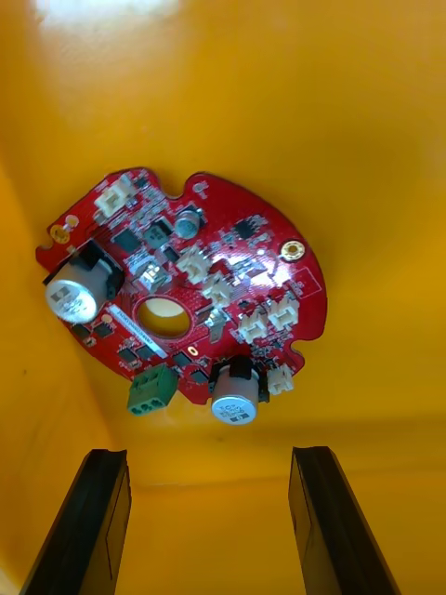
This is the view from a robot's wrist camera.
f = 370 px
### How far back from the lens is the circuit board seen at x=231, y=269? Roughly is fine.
About 11 centimetres.

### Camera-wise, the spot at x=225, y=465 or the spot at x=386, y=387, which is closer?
The nearer one is the spot at x=386, y=387.

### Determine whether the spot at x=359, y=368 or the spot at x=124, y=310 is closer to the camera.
the spot at x=124, y=310

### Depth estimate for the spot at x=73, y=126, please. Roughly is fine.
Looks like 10 centimetres.

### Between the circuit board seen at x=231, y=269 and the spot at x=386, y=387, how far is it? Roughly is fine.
Best guess: 9 centimetres.

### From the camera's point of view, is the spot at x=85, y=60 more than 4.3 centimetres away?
yes

